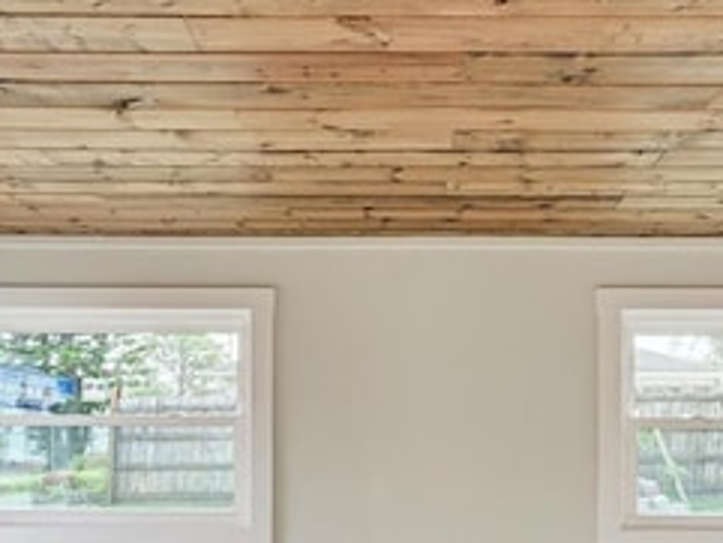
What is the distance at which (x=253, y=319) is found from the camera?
3.72m

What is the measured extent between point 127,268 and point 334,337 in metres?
0.91

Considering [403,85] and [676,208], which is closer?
[403,85]

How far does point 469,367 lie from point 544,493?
0.61 meters

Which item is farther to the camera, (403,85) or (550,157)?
(550,157)

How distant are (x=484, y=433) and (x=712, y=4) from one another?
7.19 ft

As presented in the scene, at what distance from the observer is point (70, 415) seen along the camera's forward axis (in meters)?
3.79

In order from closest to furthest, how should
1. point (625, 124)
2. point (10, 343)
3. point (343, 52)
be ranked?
point (343, 52) < point (625, 124) < point (10, 343)

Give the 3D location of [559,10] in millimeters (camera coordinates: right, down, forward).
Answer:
(381, -484, 1784)

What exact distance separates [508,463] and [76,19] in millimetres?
2421

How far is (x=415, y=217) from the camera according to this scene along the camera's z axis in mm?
3416

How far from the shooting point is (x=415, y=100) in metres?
2.24

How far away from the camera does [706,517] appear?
3.54 m

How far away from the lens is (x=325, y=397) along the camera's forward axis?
3657mm

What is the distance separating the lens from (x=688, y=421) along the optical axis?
11.9ft

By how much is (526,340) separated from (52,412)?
79.9 inches

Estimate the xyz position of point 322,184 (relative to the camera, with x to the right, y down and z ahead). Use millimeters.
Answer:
(-122, -266, 2996)

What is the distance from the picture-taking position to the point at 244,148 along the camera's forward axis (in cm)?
265

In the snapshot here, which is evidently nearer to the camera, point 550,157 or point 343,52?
point 343,52

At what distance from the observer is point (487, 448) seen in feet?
11.8

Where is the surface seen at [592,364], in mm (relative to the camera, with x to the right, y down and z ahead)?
(958, 393, 3619)

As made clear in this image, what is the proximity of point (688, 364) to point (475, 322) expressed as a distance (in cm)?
94

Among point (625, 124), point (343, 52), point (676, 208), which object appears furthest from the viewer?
point (676, 208)
